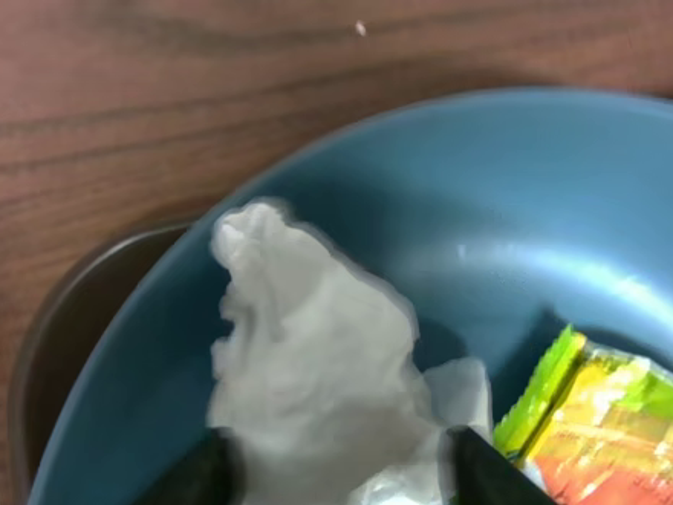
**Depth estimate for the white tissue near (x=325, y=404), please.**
It's roughly 9.3 centimeters from the lens.

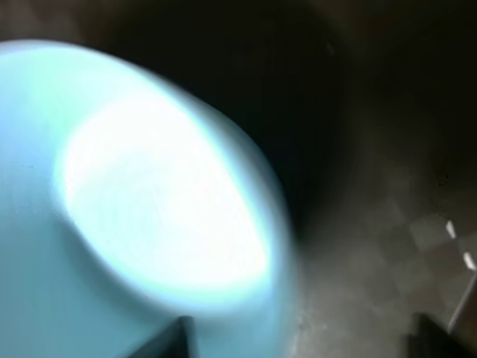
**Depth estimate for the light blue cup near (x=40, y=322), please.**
It's roughly 12.8 centimeters from the lens.

